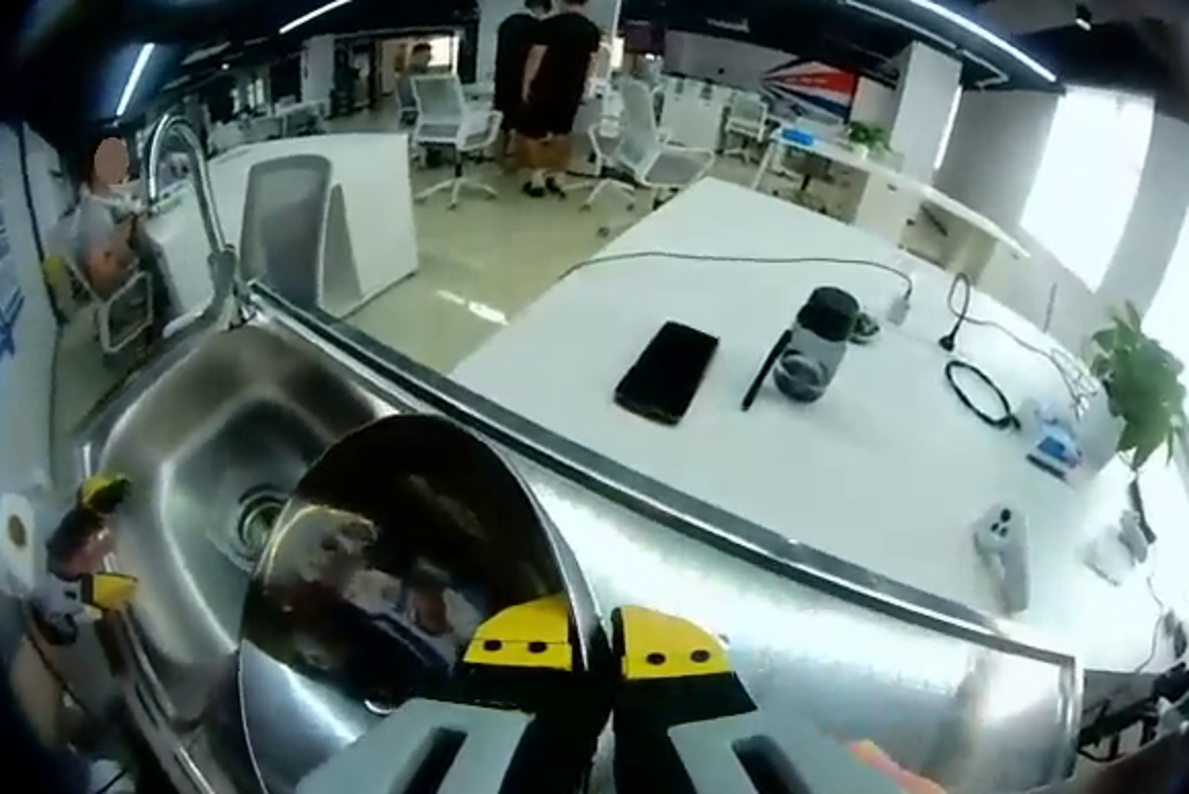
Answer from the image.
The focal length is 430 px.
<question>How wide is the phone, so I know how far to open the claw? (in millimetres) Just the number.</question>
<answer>77</answer>
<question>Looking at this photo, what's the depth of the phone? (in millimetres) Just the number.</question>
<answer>460</answer>
